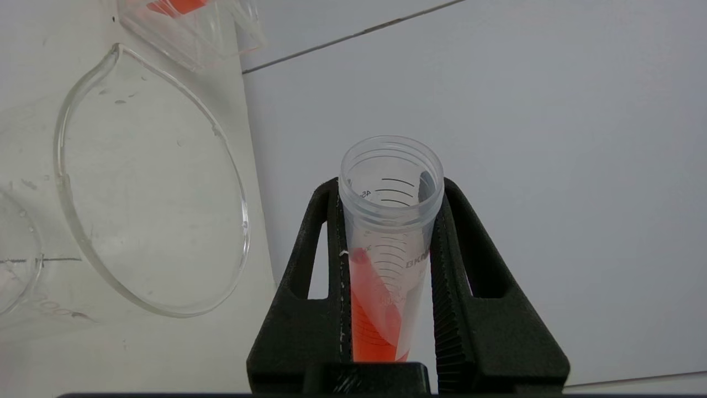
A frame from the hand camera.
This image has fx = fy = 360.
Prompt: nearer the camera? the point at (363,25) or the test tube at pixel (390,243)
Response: the test tube at pixel (390,243)

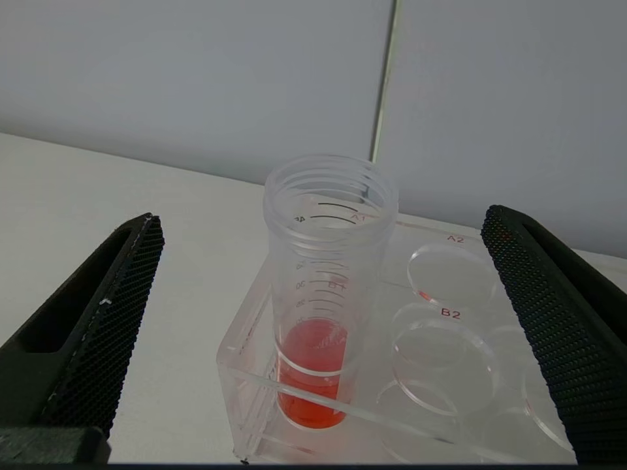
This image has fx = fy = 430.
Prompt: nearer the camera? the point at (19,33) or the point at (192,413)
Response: the point at (192,413)

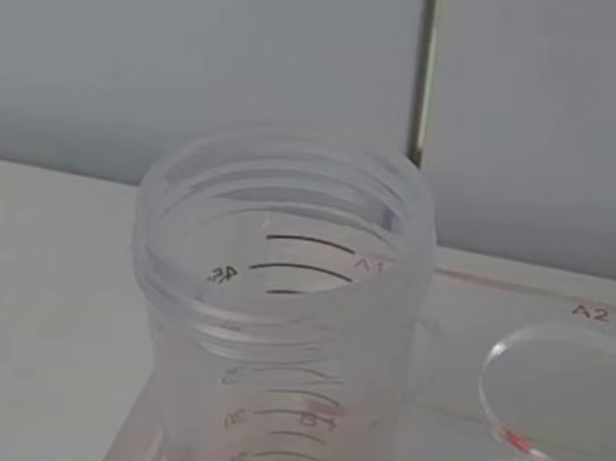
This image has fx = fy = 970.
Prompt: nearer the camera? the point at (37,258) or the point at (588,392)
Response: the point at (588,392)

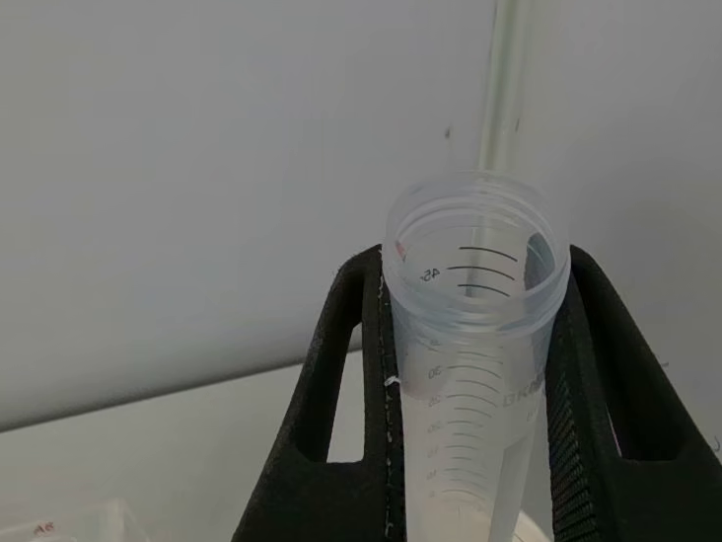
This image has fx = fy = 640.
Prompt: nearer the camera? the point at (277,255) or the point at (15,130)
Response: the point at (15,130)

